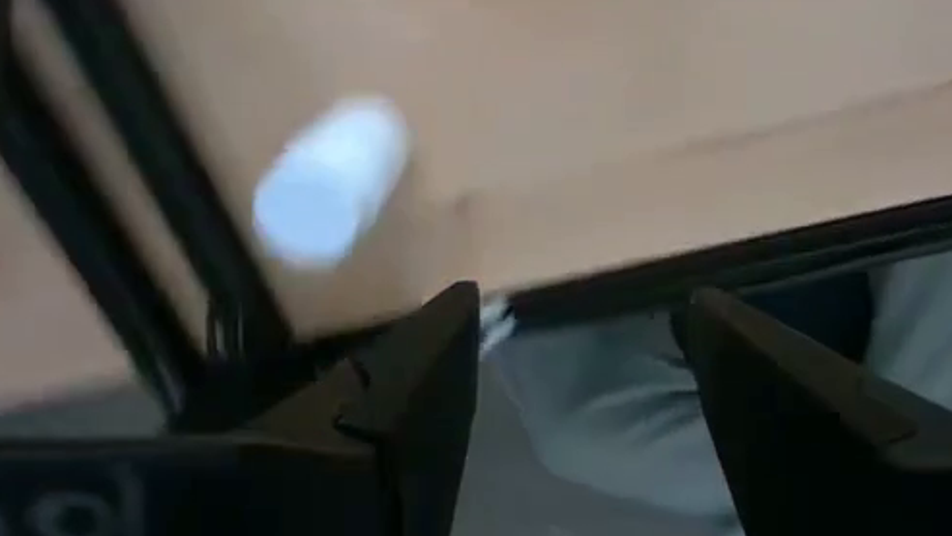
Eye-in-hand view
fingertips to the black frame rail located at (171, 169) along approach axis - 17.1 cm
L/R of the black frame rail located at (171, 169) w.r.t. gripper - Left
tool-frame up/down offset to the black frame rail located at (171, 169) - 2.2 cm down
